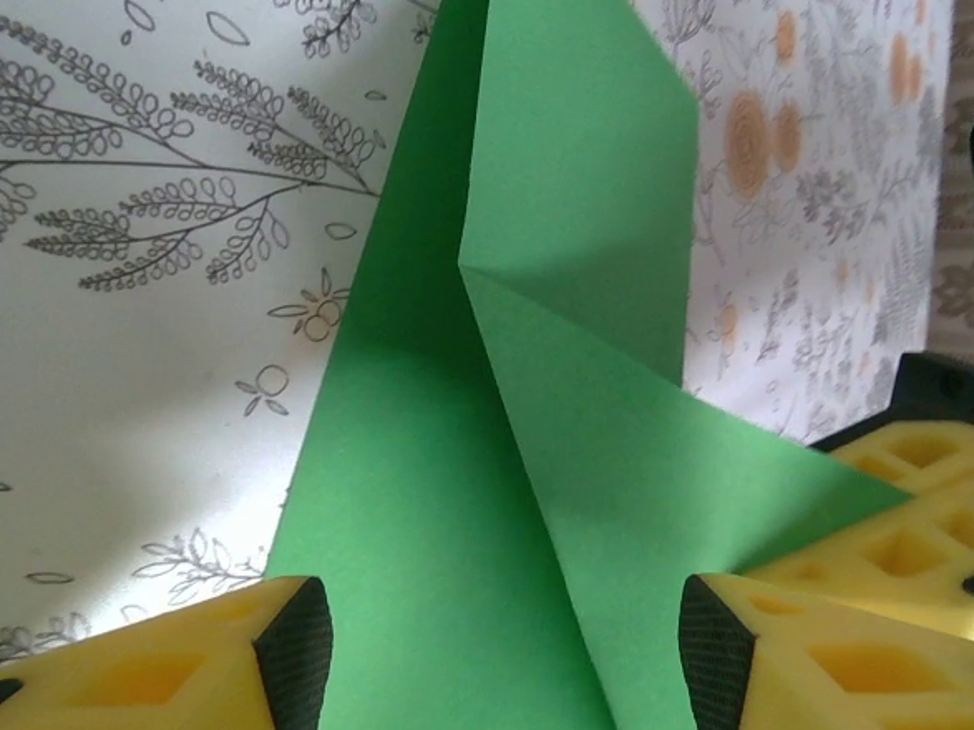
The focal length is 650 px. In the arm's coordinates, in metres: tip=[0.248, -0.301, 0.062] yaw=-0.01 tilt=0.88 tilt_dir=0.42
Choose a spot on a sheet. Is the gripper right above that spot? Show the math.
Sheet: at (453, 516)
Going straight down, the gripper lands at: (326, 527)
Error right in the image: about 0.026 m
Error up in the image: about -0.003 m
Image right, in the arm's axes = (cos(yaw), sin(yaw)) = (cos(-0.01), sin(-0.01)) = (1.000, -0.010)
Image up, in the arm's axes = (-sin(yaw), cos(yaw)) = (0.010, 1.000)
Move = error right * image right + error up * image up = 0.026 * (1.000, -0.010) + (-0.003) * (0.010, 1.000) = (0.026, -0.003) m
Goal = tip + move = (0.248, -0.301) + (0.026, -0.003) = (0.274, -0.304) m
Distance to move = sqrt(0.026^2 + (-0.003)^2) = 0.026 m
Lined up (within 0.02 m)? 0.026 >= 0.02, so no
